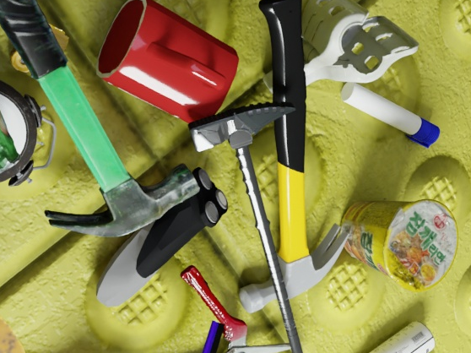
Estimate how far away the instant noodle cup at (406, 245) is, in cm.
84.7
